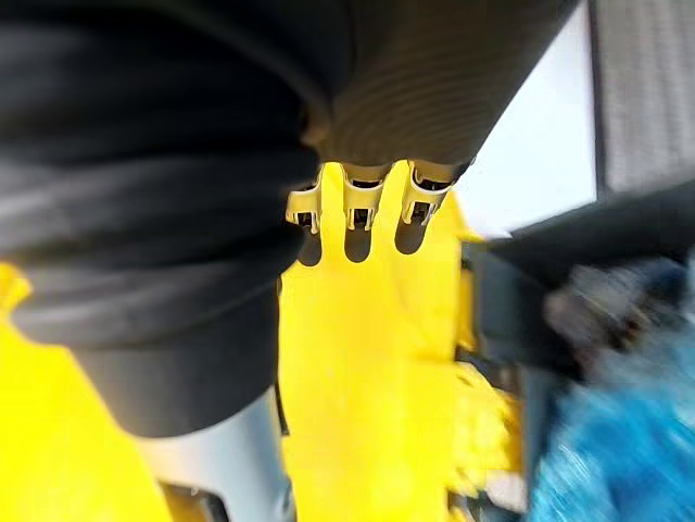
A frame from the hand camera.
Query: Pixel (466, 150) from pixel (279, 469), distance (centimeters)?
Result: 8.1 centimeters
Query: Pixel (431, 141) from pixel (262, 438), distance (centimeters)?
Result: 6.8 centimeters
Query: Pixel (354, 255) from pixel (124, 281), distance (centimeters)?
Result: 14.1 centimeters
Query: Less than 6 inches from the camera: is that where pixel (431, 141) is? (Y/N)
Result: Y
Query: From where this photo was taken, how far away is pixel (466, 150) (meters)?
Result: 0.075 meters
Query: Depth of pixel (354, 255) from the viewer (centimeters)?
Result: 18.0 centimeters
